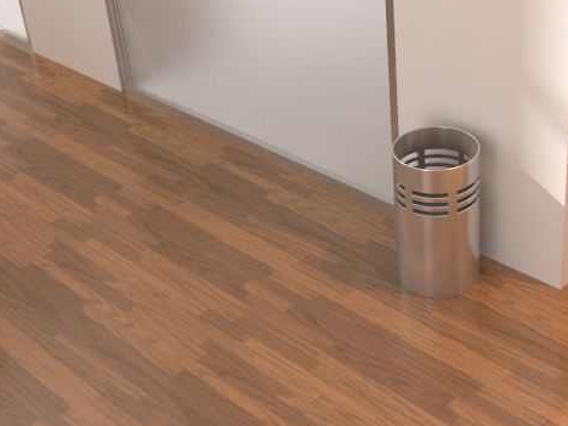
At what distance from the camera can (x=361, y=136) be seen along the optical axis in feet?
11.8

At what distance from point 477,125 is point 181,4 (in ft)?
4.48

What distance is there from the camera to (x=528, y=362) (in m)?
2.99

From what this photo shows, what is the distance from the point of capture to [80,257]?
3579 millimetres

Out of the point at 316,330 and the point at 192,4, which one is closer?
the point at 316,330

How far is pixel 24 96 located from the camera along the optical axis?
182 inches

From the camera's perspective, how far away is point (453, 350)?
3.06m

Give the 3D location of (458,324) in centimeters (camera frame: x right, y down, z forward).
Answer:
(50, 32, 314)

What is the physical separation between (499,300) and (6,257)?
64.0 inches

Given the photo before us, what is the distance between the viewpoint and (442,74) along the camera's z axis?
3170 mm

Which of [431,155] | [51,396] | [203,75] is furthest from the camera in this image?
[203,75]

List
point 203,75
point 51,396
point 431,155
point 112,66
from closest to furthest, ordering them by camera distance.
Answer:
1. point 51,396
2. point 431,155
3. point 203,75
4. point 112,66

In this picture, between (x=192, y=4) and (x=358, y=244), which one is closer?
(x=358, y=244)

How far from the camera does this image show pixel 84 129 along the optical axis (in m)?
4.33

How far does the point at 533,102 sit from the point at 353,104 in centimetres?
73

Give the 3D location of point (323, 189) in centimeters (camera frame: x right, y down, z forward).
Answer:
(14, -8, 379)

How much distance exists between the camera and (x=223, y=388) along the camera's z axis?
3.00m

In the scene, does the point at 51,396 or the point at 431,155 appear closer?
the point at 51,396

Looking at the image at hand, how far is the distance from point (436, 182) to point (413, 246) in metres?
0.25

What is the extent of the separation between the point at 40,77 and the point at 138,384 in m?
2.15

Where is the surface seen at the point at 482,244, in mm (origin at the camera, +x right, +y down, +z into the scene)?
(614, 96, 3384)

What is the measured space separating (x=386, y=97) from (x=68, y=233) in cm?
119

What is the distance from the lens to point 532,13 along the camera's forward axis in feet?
9.30
